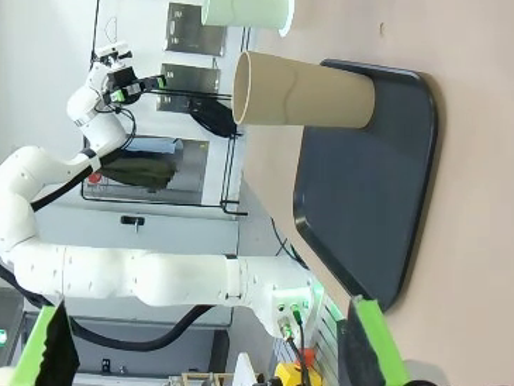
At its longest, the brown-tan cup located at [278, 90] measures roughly 16.8 centimeters.
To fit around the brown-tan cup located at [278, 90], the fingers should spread 7.1 centimeters.
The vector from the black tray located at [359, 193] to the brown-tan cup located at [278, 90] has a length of 16.8 centimeters.
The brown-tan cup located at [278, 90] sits 54.6 centimeters from the camera.
